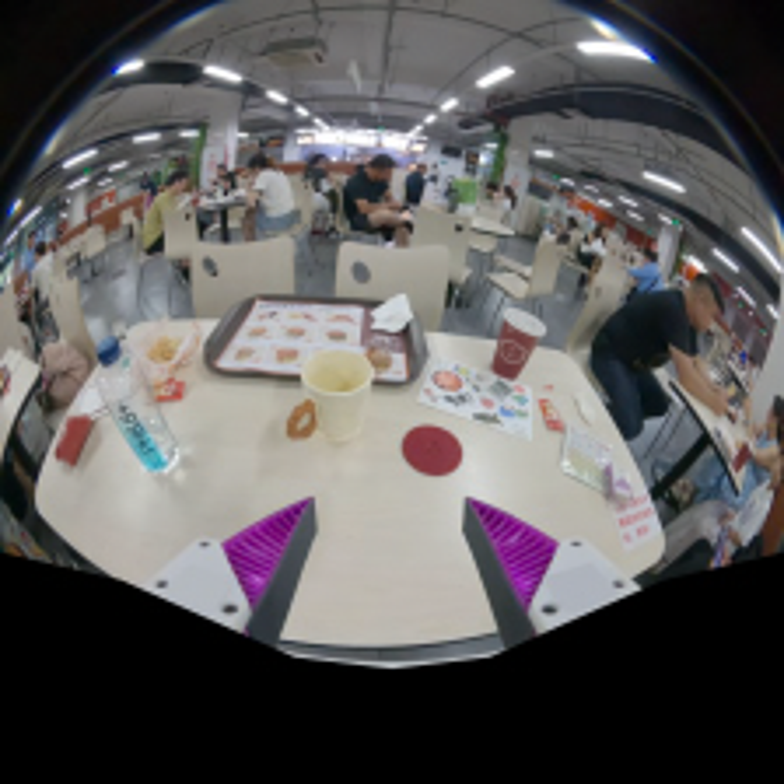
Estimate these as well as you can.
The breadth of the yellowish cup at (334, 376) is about 71mm.
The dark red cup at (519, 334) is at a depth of 517mm.
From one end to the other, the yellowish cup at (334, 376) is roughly 120mm.
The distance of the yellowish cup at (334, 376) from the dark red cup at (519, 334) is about 335mm.
